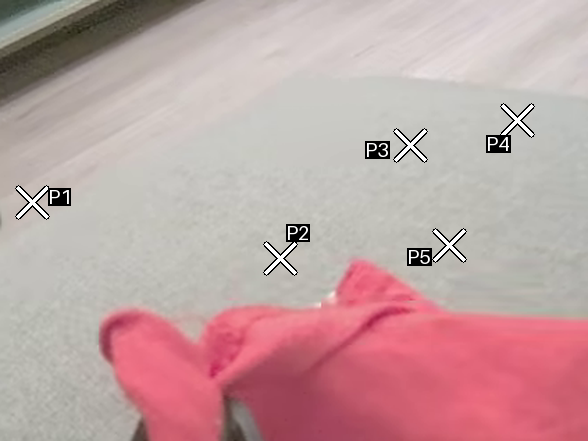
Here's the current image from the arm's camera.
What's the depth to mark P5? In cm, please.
28.9 cm

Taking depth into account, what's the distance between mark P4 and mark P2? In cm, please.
15.8 cm

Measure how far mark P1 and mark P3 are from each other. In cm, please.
114.2 cm

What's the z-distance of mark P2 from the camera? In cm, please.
31.0 cm

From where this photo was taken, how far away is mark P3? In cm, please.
38.6 cm

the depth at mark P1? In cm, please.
136.7 cm

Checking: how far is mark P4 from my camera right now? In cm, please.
39.1 cm

